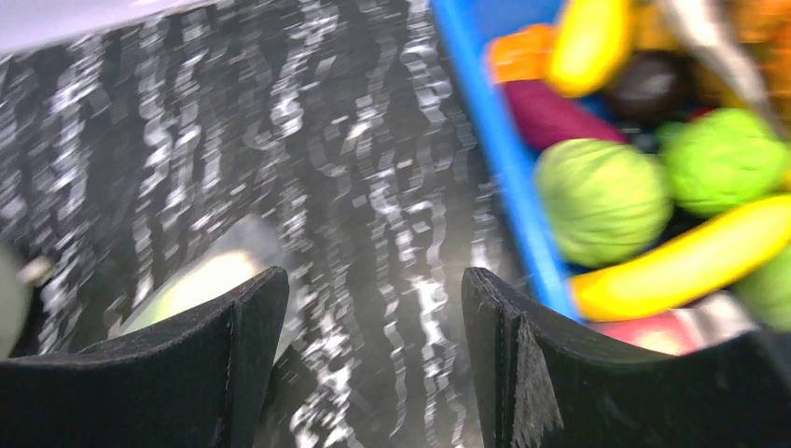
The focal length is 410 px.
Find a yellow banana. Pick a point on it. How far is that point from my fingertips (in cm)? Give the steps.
Where the fingertips would meet: at (373, 274), depth ≈ 14.9 cm
Yellow banana: at (682, 261), depth ≈ 24.9 cm
Forward = object depth − fingertip depth = 24.9 − 14.9 = 10.0 cm
Right of the fingertips ≈ 18.6 cm
Down from the fingertips ≈ 0.4 cm
Straight-line distance = √(forward² + right² + down²) = √(10.0² + 18.6² + 0.4²) = 21.1 cm
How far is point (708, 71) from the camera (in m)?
0.29
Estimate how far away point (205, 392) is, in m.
0.08
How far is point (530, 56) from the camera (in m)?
0.38
